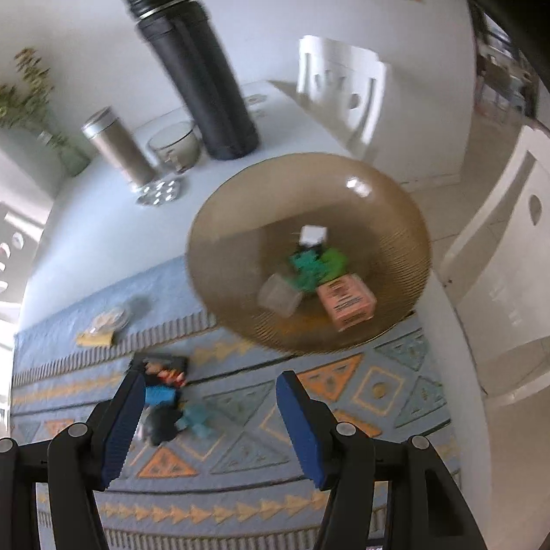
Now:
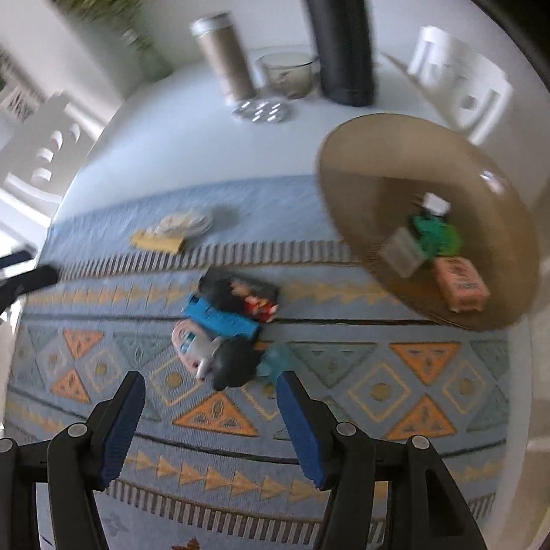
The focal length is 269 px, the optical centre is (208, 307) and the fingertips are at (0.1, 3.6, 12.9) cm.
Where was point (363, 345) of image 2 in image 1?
[264, 385]
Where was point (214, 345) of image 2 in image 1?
[146, 413]
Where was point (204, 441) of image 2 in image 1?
[162, 486]
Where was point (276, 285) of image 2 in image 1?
[184, 355]
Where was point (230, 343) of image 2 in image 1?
[156, 409]
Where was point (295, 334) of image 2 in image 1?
[206, 390]
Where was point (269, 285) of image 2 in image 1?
[178, 357]
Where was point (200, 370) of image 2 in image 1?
[140, 434]
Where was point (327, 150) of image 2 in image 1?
[198, 225]
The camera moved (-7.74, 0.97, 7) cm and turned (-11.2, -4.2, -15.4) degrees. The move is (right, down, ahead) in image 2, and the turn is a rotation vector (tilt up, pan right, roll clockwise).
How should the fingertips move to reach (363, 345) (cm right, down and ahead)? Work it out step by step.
Same point in image 1: (264, 385)
Lens distortion: too large to triangulate
Depth ≈ 21.2 cm
Right of the camera ≈ 14.0 cm
Down from the camera ≈ 3.4 cm
Offset = (right, down, depth) - fingertips = (14.0, 3.4, 21.2) - (0.1, 3.6, 12.9) = (13.9, -0.2, 8.3) cm
Would the fingertips close on that exact spot? no
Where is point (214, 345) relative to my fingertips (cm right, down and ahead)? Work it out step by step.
Same point in image 1: (146, 413)
Lens distortion: too large to triangulate
Depth ≈ 23.7 cm
Right of the camera = (x - centre x) · depth / focal length = (214 - 208) · 23.7 / 269 = 0.5 cm
Down from the camera = (y - centre y) · depth / focal length = (345 - 307) · 23.7 / 269 = 3.3 cm
Offset = (right, down, depth) - fingertips = (0.5, 3.3, 23.7) - (0.1, 3.6, 12.9) = (0.4, -0.3, 10.8) cm
Would the fingertips close on that exact spot? no
